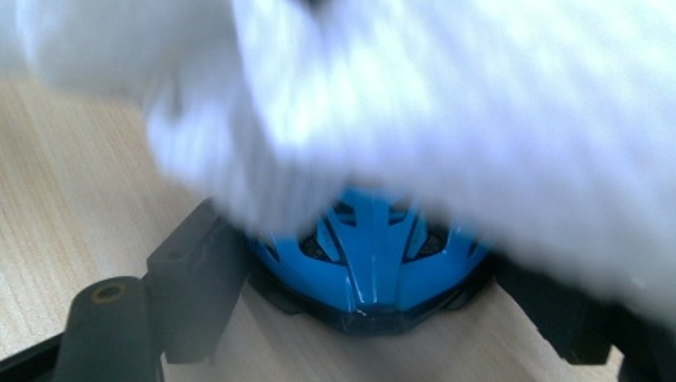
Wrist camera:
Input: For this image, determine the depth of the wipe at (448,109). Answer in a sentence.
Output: The distance from the camera to the wipe at (448,109) is 48 mm.
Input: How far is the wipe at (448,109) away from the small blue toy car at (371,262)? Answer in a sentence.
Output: The small blue toy car at (371,262) lies at a distance from the wipe at (448,109) of about 40 mm.
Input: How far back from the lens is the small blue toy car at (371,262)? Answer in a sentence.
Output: The distance from the camera to the small blue toy car at (371,262) is 77 mm.
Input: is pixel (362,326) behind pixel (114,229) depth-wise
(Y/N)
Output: N
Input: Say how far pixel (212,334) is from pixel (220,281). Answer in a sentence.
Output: The vector from pixel (212,334) to pixel (220,281) has a length of 10 mm.
